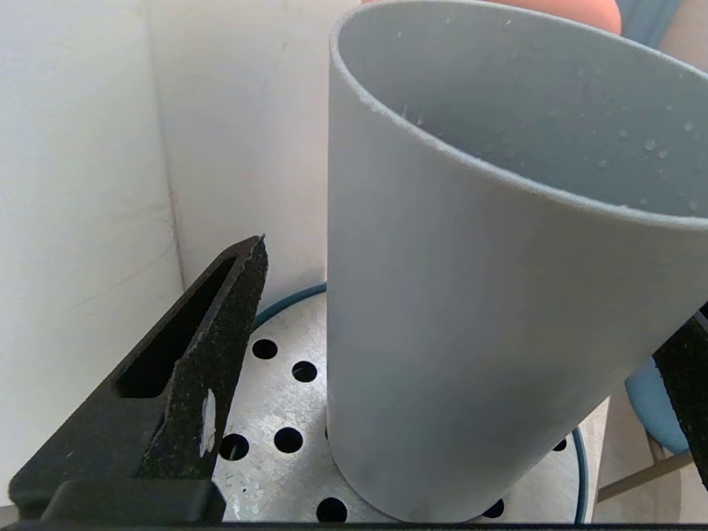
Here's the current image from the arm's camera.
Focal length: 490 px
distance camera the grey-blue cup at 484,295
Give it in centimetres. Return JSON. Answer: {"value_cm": 7}
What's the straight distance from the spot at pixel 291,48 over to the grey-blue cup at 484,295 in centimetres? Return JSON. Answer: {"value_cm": 9}
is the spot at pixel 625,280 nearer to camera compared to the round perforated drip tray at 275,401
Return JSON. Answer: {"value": true}
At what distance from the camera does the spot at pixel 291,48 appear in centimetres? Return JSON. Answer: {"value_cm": 13}
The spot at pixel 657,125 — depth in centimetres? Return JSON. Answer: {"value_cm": 9}
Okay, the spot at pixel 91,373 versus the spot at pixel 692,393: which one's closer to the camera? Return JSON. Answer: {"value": "spot at pixel 692,393"}
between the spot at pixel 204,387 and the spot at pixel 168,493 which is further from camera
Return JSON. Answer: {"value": "spot at pixel 204,387"}
